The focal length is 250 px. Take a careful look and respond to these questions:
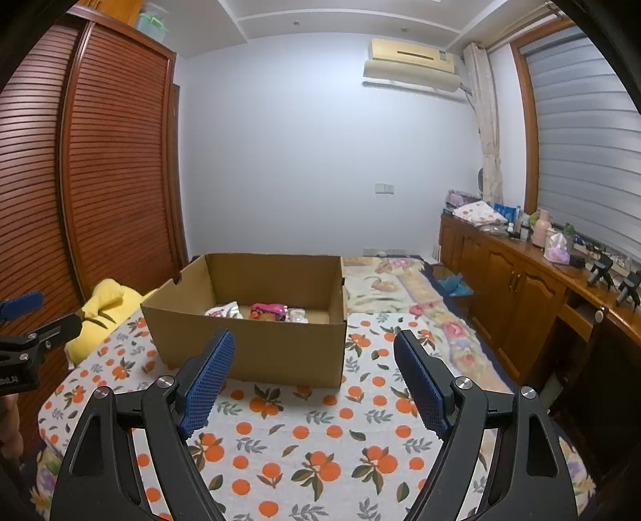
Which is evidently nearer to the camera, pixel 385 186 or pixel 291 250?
pixel 385 186

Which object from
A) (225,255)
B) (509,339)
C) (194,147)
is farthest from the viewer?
(194,147)

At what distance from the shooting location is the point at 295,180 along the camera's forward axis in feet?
6.850

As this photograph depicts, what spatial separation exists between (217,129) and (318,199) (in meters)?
1.178

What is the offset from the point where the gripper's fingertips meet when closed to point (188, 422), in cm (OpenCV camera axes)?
(-4.4, 1.7, -6.5)

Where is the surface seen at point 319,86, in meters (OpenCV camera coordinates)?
(0.050, -1.572, 1.755)

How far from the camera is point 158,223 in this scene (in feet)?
3.751

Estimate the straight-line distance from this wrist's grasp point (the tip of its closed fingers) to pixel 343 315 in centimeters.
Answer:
17.8

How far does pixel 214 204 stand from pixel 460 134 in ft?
8.132

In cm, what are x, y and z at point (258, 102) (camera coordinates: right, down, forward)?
(-49.4, -146.2, 182.1)

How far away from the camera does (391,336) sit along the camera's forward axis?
0.441m

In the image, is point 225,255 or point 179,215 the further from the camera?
point 179,215

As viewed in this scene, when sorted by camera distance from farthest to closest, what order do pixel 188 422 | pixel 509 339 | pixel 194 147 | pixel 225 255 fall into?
1. pixel 194 147
2. pixel 509 339
3. pixel 225 255
4. pixel 188 422

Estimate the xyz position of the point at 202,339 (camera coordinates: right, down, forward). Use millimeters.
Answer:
(-155, 103, 310)

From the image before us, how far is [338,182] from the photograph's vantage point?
2081 millimetres

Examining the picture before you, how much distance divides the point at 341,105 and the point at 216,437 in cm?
228.4

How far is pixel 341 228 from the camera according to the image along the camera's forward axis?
2.231m

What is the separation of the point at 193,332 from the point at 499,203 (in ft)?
7.332

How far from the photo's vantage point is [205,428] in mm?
249

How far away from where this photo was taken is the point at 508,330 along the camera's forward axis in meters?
1.115

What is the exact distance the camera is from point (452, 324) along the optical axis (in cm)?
89.9

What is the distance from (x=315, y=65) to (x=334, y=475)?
2.504 metres

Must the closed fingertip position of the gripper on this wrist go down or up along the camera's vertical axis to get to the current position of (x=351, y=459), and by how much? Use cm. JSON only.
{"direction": "down", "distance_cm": 18.8}

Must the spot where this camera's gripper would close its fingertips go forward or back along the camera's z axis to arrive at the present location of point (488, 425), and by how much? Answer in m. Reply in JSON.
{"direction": "back", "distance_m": 0.072}

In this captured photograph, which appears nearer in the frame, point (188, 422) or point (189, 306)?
point (188, 422)

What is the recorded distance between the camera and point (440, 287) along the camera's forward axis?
3.969ft

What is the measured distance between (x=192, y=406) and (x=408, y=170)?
2.315 metres
